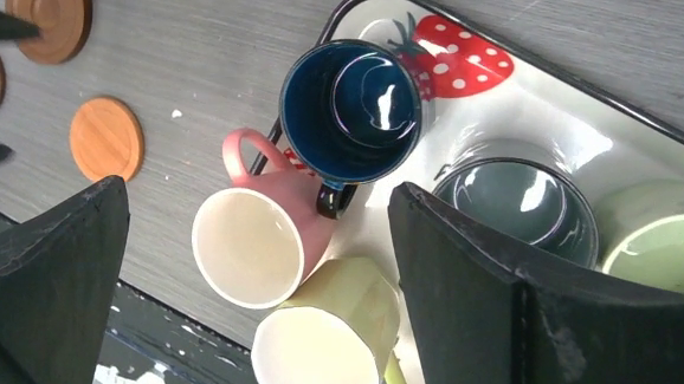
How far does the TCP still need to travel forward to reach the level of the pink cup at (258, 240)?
approx. 3.2 inches

